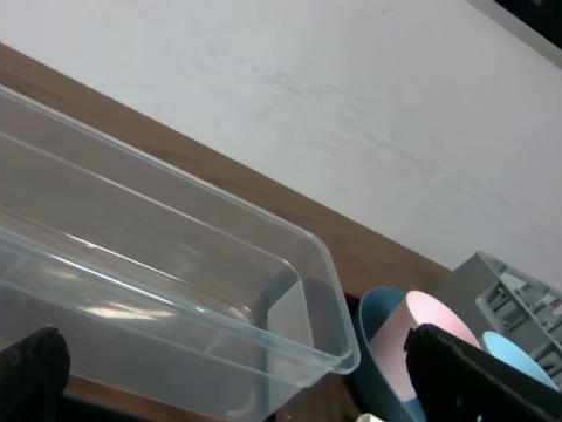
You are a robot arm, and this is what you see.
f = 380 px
Does the pink cup appear to the left or to the right of the light-blue bowl @ [498, 346] in the frame? Return JSON.

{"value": "left"}

Along the gripper's pointing axis, does a displacement of 40 cm leave the fingertips short of the plane level with the pink cup? Return JSON.

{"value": false}

